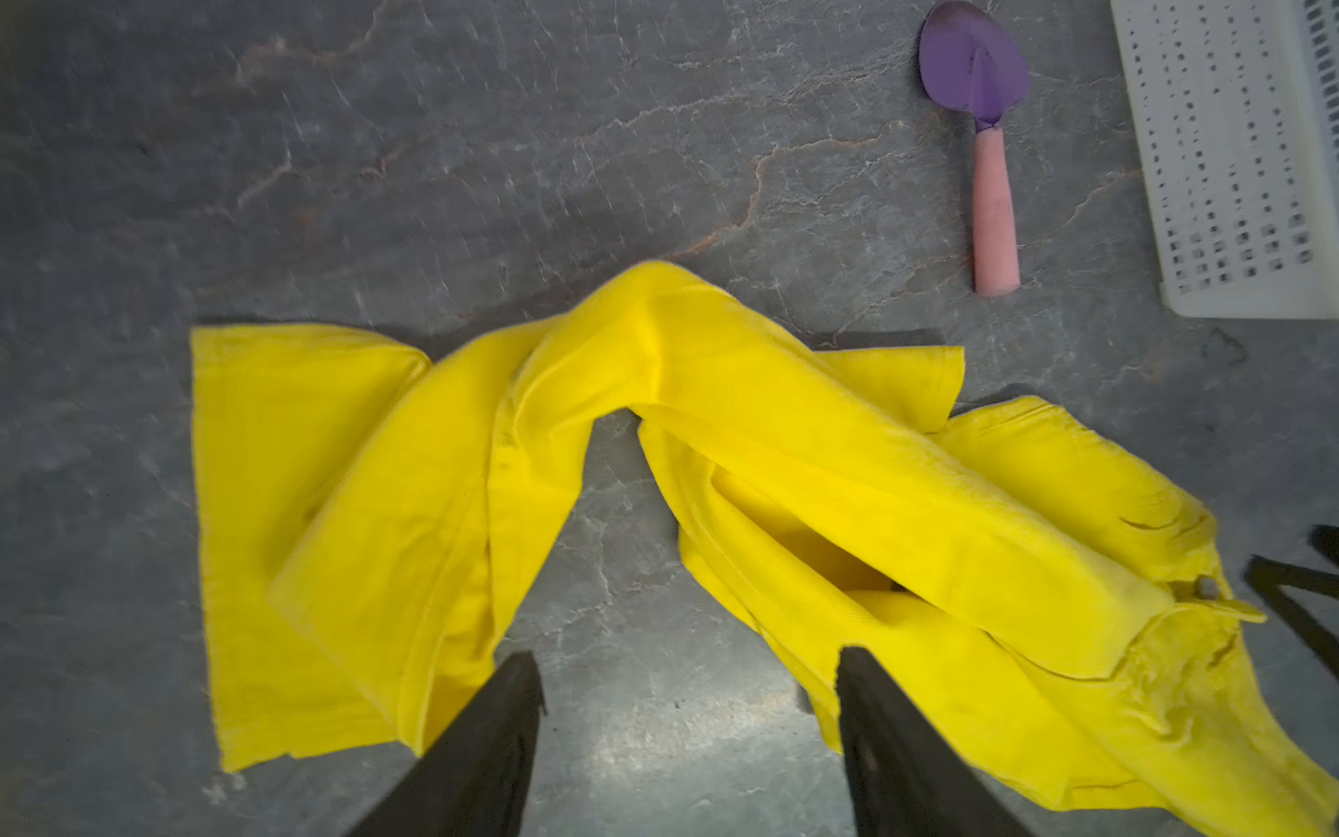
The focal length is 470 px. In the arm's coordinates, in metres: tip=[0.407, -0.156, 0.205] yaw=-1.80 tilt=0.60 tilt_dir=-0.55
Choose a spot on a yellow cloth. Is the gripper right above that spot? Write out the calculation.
Yellow cloth: at (388, 480)
Going straight down, the gripper lands at: (609, 536)
Gap right in the image ≈ -0.112 m
Gap up in the image ≈ 0.034 m
Image right, in the arm's axes = (cos(yaw), sin(yaw)) = (cos(-1.80), sin(-1.80)) = (-0.227, -0.974)
Image up, in the arm's axes = (-sin(yaw), cos(yaw)) = (0.974, -0.227)
Move = gap right × image right + gap up × image up = -0.112 × (-0.227, -0.974) + 0.034 × (0.974, -0.227) = (0.059, 0.101) m
Goal = tip + move = (0.407, -0.156) + (0.059, 0.101) = (0.466, -0.055) m
Length of the move = √(0.059² + 0.101²) = 0.117 m
Lined up (within 0.02 m)? 0.117 ≥ 0.02, so no
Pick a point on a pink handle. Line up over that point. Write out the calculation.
Pink handle: at (992, 201)
Going straight down, the gripper lands at: (609, 536)
Gap right in the image ≈ 0.255 m
Gap up in the image ≈ 0.204 m
Image right, in the arm's axes = (cos(yaw), sin(yaw)) = (cos(-1.80), sin(-1.80)) = (-0.227, -0.974)
Image up, in the arm's axes = (-sin(yaw), cos(yaw)) = (0.974, -0.227)
Move = gap right × image right + gap up × image up = 0.255 × (-0.227, -0.974) + 0.204 × (0.974, -0.227) = (0.141, -0.295) m
Goal = tip + move = (0.407, -0.156) + (0.141, -0.295) = (0.548, -0.451) m
Length of the move = √(0.141² + (-0.295)²) = 0.327 m
Lined up before moving (within 0.02 m)? 0.327 ≥ 0.02, so no
